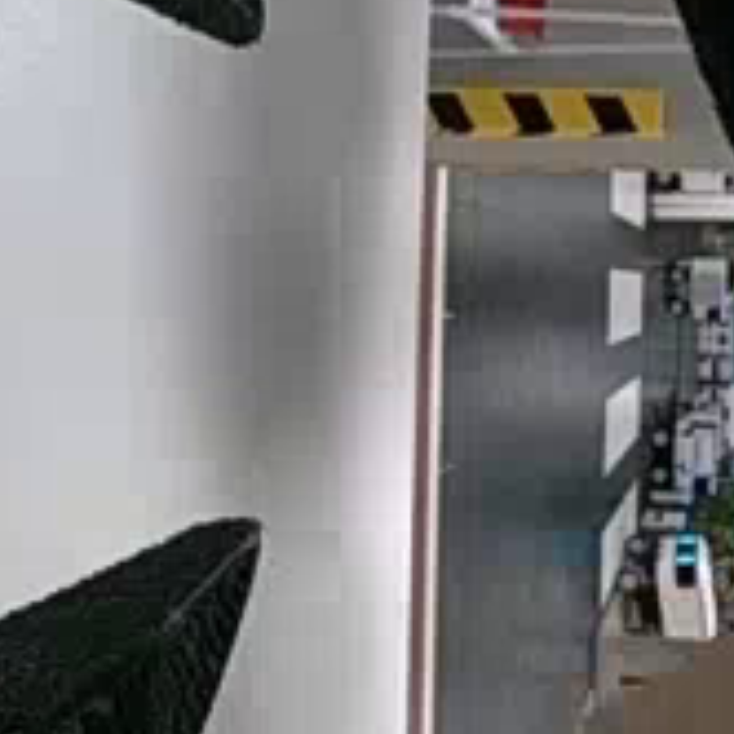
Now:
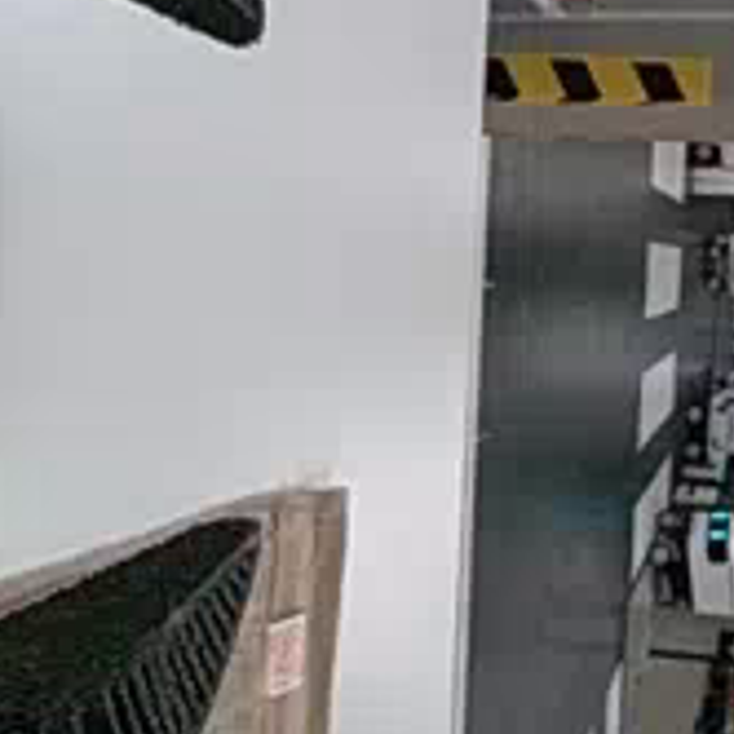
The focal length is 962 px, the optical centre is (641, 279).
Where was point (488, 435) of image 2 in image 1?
[451, 467]
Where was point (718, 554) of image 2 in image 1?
[687, 579]
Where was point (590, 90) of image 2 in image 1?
[544, 123]
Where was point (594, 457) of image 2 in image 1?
[560, 485]
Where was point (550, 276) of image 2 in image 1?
[510, 305]
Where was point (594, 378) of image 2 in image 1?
[558, 405]
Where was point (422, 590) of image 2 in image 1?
[370, 625]
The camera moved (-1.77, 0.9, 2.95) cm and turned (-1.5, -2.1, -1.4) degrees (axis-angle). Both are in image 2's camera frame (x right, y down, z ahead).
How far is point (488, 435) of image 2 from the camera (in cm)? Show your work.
Match in image 1: (451, 467)
Lens distortion: small
With the camera's turn undone = (451, 467) rotated by (1.5, 2.1, 1.4) degrees = (484, 436)
Disparity in x = 484 - 488 = -4 px, too small to triangulate
Depth ≈ 342.0 cm
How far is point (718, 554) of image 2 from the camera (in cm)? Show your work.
Match in image 1: (687, 579)
Lens distortion: small
With the camera's turn undone = (687, 579) rotated by (1.5, 2.1, 1.4) degrees = (715, 554)
Disparity in x = 715 - 718 = -3 px, too small to triangulate
Depth ≈ 749.5 cm
